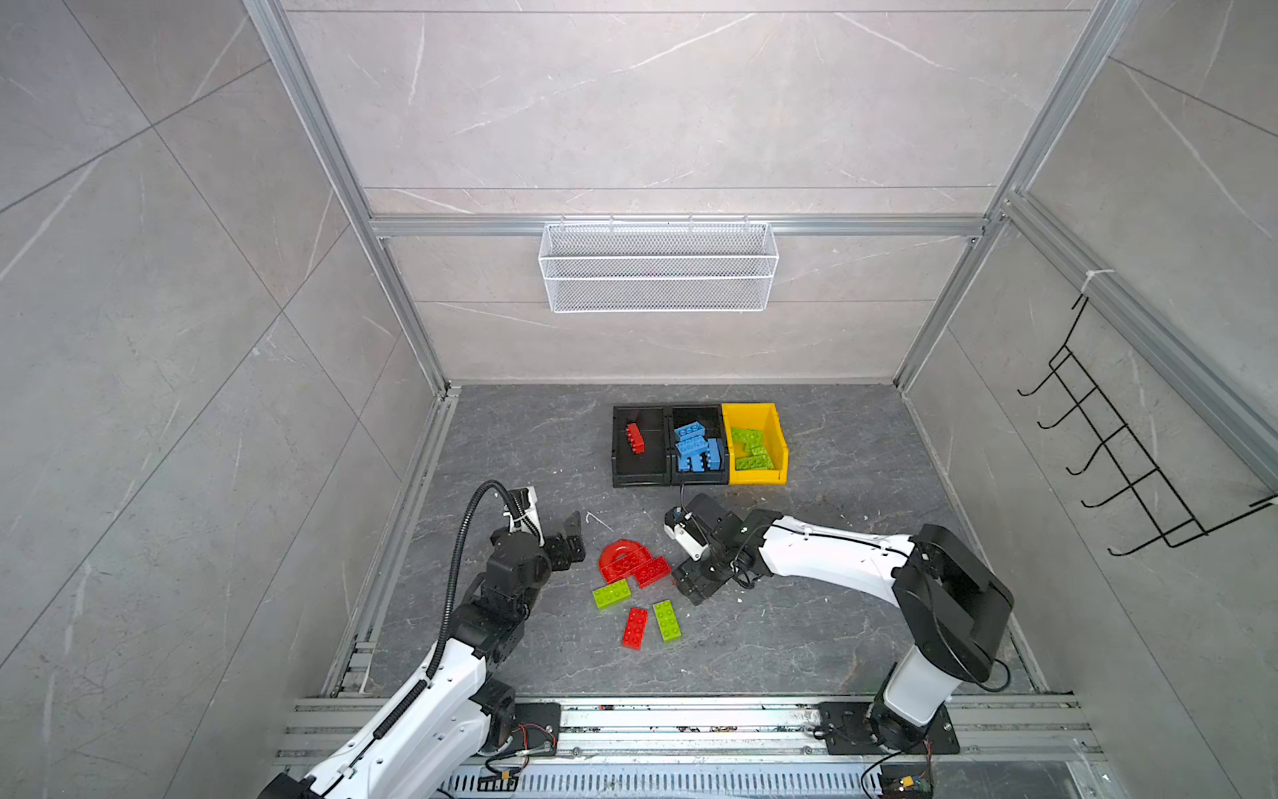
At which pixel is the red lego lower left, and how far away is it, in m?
(636, 626), 0.837 m
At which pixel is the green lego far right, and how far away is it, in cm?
(749, 439), 109.4 cm
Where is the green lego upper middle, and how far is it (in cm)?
(756, 459), 105.5 cm
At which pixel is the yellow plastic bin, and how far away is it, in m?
(757, 442), 1.106 m
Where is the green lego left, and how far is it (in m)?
(614, 593), 0.874 m
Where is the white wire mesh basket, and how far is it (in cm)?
(576, 275), 95.6 cm
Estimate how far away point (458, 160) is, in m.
0.86
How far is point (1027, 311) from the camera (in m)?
0.88
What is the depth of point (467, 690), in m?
0.55
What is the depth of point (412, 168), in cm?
86.8
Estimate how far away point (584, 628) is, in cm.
84.9
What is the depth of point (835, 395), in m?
1.22
